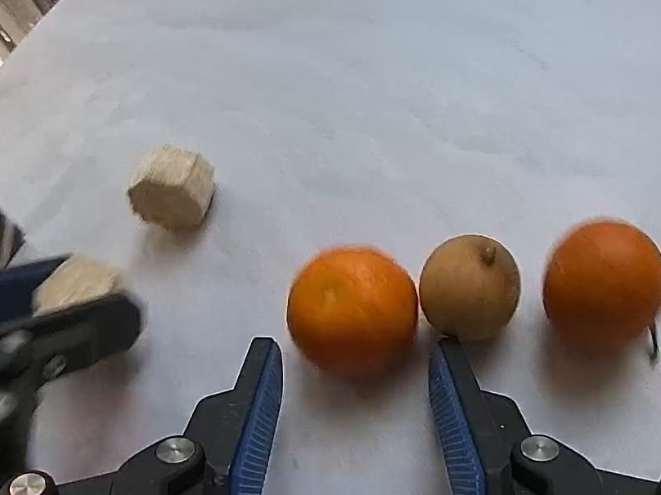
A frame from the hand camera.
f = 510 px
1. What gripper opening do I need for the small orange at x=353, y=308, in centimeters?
I'd put it at 3.2 centimeters.
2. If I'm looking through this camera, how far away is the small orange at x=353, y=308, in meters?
0.115 meters, roughly.
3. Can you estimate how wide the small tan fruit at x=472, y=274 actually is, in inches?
0.9 inches
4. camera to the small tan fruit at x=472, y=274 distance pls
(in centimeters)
I'd estimate 11.2 centimeters.
